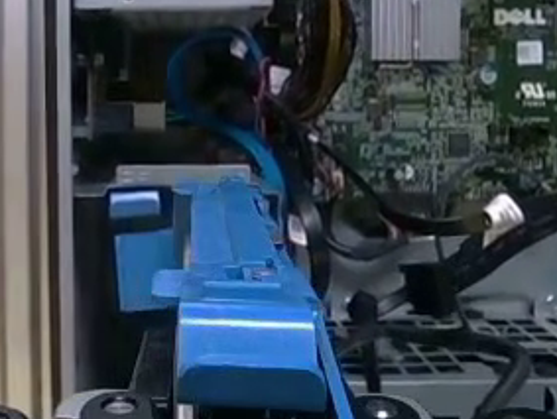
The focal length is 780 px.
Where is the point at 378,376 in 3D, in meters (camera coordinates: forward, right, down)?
(0.332, 0.039, 0.067)

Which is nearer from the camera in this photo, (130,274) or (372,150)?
(130,274)

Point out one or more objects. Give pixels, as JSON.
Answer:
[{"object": "coiled blue cable", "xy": [227, 59]}]

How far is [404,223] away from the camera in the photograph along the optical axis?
1.301 ft

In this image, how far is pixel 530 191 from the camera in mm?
414

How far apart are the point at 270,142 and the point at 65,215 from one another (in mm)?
106

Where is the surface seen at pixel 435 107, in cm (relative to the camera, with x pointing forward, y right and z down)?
(40.0, 7.8, -5.2)

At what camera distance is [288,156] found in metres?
0.32

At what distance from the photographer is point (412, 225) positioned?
401mm

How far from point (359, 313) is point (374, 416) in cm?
23.5

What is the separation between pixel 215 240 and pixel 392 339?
0.22 metres

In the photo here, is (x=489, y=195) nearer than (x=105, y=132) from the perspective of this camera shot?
No

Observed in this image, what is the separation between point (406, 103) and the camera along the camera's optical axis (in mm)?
397

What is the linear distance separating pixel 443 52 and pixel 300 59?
82mm

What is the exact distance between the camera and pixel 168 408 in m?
0.12

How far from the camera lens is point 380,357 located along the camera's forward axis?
0.36 meters

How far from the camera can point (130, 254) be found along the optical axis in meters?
0.26

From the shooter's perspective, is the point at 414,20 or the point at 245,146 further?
the point at 414,20
